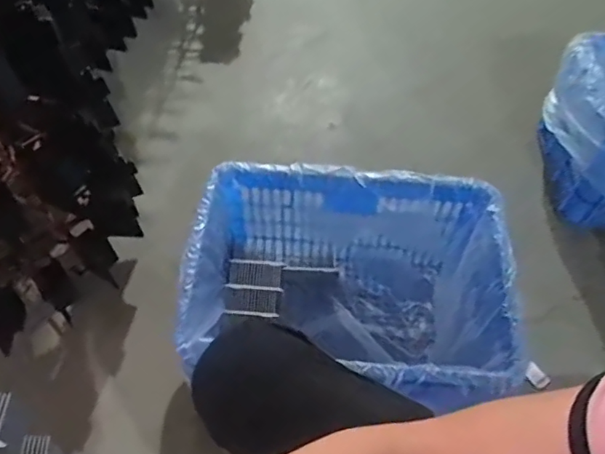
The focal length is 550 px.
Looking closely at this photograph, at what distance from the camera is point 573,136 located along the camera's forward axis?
1.10 m

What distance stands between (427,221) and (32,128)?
0.66 metres

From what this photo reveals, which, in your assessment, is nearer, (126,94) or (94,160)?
(94,160)

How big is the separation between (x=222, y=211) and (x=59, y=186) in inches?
10.57

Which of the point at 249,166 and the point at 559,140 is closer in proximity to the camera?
the point at 249,166

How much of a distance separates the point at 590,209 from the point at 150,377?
0.94 m

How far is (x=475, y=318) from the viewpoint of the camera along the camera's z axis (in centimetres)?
82.9

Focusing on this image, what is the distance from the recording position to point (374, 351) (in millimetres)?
996

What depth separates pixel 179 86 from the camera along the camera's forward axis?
1.40m

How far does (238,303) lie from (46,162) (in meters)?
0.40

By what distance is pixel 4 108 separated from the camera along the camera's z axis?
0.79 meters

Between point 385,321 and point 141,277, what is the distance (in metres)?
0.49

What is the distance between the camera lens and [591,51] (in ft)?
3.65

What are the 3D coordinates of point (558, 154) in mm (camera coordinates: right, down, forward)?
(526, -149, 1129)

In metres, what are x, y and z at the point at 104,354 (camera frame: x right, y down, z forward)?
(-0.371, 0.239, 1.026)

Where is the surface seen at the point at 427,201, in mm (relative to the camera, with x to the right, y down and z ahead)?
(215, -43, 940)

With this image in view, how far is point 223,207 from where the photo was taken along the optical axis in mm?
974

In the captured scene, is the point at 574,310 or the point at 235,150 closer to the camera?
the point at 574,310

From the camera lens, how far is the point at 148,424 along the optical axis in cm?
98.3

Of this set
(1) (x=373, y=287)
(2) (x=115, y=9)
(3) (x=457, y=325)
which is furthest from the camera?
(2) (x=115, y=9)

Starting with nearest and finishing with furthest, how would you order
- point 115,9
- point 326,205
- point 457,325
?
point 457,325, point 326,205, point 115,9

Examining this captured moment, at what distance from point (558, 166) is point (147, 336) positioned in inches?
35.72

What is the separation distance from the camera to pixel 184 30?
1.56 metres
